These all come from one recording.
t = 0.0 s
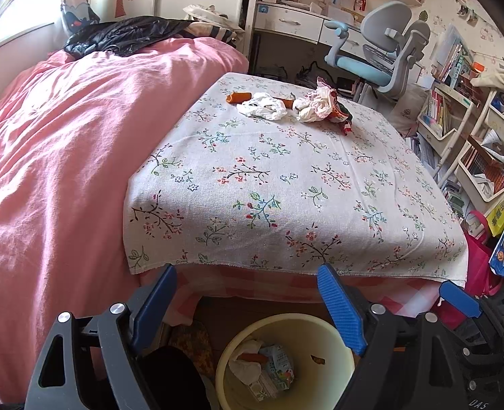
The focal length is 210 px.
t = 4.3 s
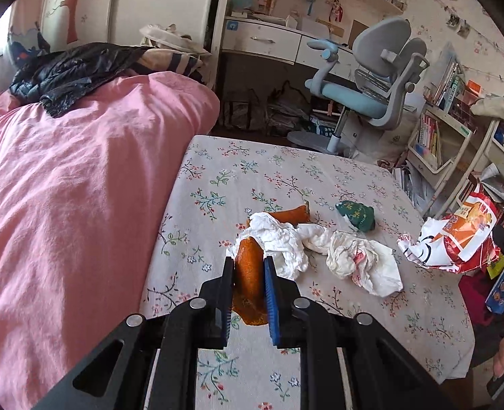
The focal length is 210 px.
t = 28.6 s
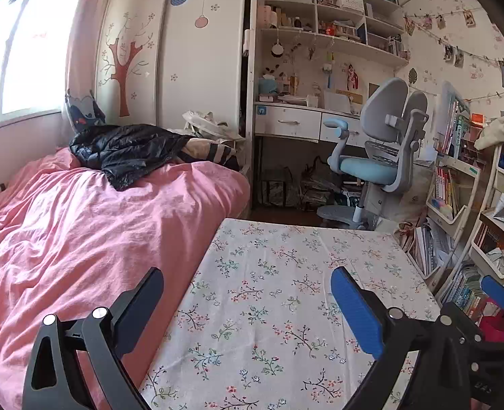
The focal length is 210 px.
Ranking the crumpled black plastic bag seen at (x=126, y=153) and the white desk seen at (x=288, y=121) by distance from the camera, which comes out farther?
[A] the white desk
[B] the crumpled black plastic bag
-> [A]
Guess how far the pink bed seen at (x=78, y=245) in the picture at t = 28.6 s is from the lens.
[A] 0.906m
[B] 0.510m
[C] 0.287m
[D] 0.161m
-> [C]
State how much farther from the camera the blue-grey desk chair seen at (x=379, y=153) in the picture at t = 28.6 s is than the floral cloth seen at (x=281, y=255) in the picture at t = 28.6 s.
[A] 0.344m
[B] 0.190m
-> [A]
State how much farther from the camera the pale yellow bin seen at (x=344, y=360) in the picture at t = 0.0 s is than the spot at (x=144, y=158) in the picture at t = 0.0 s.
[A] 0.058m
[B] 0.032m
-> [B]
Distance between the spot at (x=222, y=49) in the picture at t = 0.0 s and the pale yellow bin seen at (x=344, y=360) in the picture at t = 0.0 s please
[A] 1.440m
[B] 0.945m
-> [B]
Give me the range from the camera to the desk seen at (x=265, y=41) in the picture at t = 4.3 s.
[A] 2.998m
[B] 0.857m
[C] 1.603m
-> [B]
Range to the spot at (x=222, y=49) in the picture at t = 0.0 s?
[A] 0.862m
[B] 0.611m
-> [B]
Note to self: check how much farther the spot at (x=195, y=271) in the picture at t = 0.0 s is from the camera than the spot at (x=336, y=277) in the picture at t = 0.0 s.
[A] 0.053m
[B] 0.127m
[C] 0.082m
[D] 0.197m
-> [D]
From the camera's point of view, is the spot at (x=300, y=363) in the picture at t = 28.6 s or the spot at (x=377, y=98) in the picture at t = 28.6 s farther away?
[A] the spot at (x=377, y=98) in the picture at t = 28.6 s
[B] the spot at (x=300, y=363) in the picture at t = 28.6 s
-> [A]
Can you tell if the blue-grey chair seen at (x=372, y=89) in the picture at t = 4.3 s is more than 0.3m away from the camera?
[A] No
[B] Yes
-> [B]
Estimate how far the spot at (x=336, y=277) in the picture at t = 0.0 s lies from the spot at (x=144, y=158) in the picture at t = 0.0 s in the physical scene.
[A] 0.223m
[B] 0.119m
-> [A]
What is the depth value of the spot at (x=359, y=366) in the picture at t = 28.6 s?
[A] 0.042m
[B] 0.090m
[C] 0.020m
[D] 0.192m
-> [D]
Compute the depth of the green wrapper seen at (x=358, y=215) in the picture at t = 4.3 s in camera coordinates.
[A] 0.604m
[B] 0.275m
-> [B]
